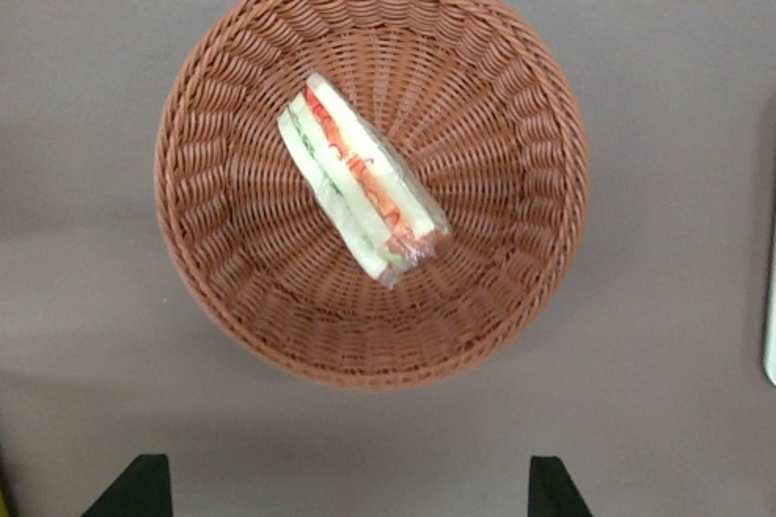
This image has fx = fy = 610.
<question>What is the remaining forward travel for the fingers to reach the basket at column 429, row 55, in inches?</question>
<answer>Estimated 11.6 inches.</answer>
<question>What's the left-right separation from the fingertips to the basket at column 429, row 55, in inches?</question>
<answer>Best guess: 1.4 inches right.</answer>
